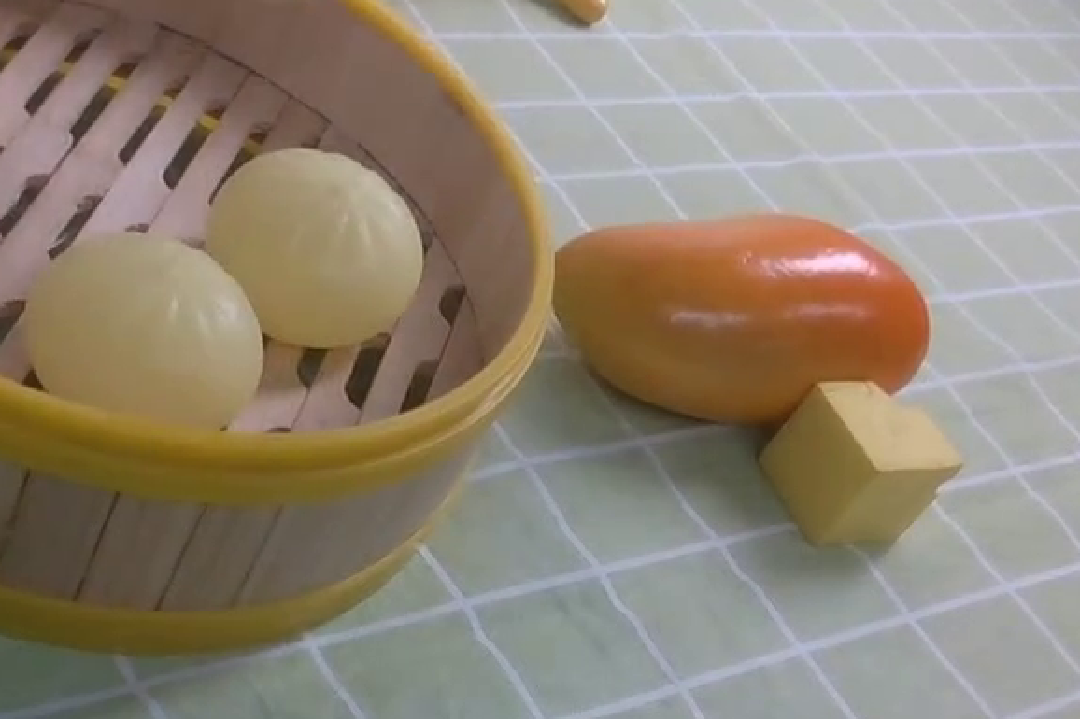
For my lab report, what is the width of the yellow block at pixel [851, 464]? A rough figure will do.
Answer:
roughly 2 inches
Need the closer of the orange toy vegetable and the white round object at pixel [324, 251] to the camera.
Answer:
the white round object
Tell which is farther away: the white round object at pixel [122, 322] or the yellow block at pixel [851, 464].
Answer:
the yellow block
